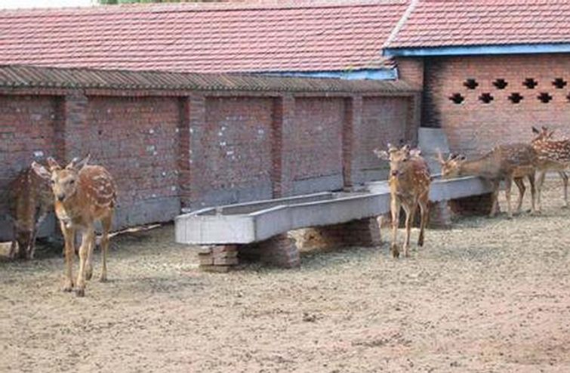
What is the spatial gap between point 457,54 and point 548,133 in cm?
396

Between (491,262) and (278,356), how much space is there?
265 inches

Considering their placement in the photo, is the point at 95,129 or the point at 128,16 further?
the point at 128,16

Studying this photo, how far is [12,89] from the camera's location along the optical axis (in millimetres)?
16766

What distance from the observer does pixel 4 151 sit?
55.6 ft

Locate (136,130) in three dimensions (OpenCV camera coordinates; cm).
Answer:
(-218, -83, 1961)

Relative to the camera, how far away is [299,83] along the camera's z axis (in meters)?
25.0

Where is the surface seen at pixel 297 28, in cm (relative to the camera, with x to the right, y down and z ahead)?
(30, -388, 3275)

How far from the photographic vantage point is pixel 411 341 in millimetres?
11234

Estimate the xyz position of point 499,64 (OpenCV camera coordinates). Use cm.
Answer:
(486, -276, 3030)

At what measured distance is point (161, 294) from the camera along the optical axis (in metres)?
13.9

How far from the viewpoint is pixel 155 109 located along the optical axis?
20.2m

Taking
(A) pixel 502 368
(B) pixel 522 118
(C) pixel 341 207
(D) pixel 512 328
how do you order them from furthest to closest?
(B) pixel 522 118, (C) pixel 341 207, (D) pixel 512 328, (A) pixel 502 368

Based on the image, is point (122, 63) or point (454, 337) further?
point (122, 63)

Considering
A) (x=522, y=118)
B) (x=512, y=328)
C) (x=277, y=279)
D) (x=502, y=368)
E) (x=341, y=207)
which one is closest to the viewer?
(x=502, y=368)

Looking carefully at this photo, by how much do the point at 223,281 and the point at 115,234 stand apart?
4969 millimetres

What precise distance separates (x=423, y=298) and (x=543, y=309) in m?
1.30

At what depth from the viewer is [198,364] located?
10.2 m

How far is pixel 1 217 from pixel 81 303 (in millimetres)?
4115

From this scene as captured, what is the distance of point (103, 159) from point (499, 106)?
13886mm

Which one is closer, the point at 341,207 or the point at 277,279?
the point at 277,279

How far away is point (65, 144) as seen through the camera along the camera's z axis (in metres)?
17.9

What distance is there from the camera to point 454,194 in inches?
869
